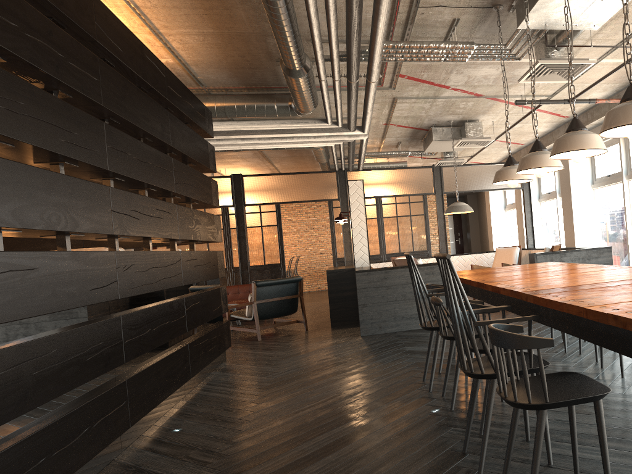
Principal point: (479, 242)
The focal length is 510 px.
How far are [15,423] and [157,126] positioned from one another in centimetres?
251

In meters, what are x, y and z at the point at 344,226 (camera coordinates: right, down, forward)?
(-2.74, -0.33, 10.45)

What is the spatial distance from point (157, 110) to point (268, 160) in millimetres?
6929

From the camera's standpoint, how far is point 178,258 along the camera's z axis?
4175mm

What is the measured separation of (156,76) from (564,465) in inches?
161

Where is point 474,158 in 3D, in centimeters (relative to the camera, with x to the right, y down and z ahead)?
(-10, -208, 1273)

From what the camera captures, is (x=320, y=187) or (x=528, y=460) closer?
(x=528, y=460)

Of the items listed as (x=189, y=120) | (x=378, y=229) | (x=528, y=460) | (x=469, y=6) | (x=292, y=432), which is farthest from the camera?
(x=378, y=229)

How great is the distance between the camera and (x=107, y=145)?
10.1ft

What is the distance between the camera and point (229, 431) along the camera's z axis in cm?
326

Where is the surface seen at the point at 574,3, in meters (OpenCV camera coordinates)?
(0.74, -1.87, 4.02)

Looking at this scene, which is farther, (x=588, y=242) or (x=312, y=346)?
(x=588, y=242)

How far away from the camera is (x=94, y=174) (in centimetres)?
317

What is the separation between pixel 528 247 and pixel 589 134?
329 inches

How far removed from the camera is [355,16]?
3.58 meters

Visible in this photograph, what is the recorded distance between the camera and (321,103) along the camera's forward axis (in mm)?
6946

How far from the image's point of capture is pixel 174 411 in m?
3.82

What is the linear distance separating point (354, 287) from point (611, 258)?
3.74 metres

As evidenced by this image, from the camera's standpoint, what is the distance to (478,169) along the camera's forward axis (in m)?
11.2

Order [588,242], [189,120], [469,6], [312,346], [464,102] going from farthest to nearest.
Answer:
[588,242]
[464,102]
[312,346]
[189,120]
[469,6]

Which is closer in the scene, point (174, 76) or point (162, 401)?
point (162, 401)

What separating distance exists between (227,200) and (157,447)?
25.3 feet

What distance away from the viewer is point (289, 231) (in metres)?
14.7
